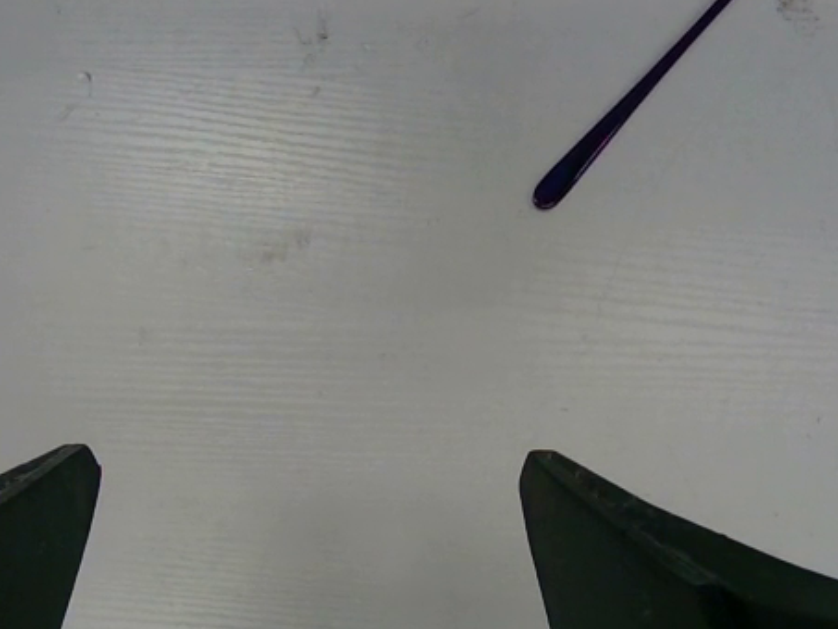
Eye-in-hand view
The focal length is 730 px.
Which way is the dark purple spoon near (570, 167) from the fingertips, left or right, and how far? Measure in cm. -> 10.0 centimetres right
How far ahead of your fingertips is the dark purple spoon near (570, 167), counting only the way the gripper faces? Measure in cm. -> 17.2 centimetres
